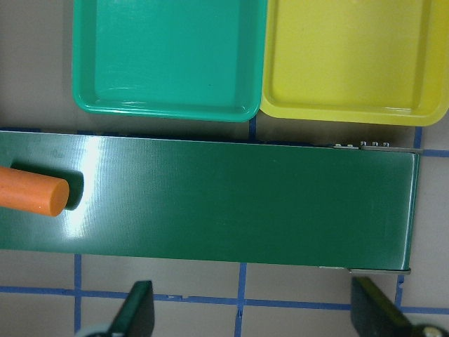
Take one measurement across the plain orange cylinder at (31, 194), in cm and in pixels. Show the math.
Physical size ≈ 4.5 cm
Edges: (28, 211), (35, 174)
Apparent size = sqrt((35 - 28)^2 + (211 - 174)^2) = 38 px
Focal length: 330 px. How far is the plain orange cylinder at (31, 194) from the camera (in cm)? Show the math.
Distance from the camera = focal length * physical size / apparent size = 330 * 4.5 / 38 = 39.1 cm
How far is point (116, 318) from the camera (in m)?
0.115
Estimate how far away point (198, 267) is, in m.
0.485
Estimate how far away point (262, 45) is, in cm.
42.2
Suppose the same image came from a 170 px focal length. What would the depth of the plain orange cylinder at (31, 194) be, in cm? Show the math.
Distance from the camera = focal length * physical size / apparent size = 170 * 4.5 / 38 = 20.1 cm
